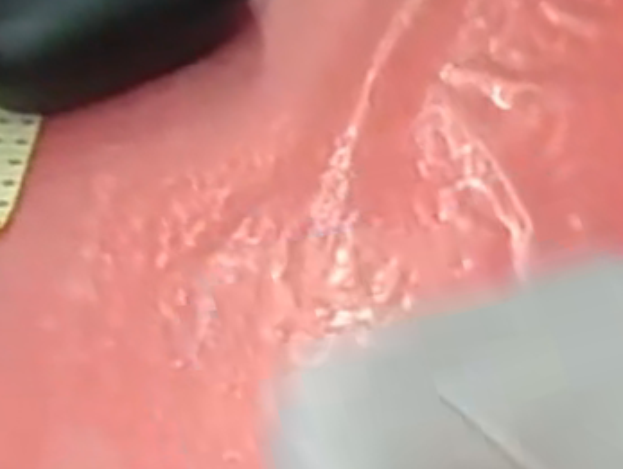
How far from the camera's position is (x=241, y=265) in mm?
323

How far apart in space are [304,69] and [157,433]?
112 mm

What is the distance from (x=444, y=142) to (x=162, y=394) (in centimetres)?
10.0

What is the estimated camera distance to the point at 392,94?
34.8 cm

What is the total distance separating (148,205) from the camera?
1.099 feet

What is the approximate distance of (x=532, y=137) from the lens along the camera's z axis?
1.104 ft

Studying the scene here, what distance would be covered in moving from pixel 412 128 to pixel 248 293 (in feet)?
0.212

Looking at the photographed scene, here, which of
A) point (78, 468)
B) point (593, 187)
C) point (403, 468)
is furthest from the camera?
point (593, 187)

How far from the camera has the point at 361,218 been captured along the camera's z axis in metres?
0.325

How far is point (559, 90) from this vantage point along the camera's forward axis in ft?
1.123

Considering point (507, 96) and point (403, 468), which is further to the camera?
point (507, 96)

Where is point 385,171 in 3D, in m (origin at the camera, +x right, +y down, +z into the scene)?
(0.019, -0.016, 0.333)

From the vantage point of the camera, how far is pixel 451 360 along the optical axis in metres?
0.167

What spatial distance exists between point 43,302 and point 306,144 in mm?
79

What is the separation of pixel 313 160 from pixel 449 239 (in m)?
0.043

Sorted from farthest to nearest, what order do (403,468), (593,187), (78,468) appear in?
(593,187) → (78,468) → (403,468)

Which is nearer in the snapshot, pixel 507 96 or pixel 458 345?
pixel 458 345

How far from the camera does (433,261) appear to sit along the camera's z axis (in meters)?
0.318

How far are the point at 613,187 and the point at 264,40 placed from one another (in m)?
0.105

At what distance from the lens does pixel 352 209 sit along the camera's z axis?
32.6 centimetres

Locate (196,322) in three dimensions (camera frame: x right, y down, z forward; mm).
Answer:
(-28, 22, 315)

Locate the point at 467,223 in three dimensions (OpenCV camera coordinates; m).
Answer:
(0.040, -0.003, 0.325)

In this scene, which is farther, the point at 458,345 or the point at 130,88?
the point at 130,88
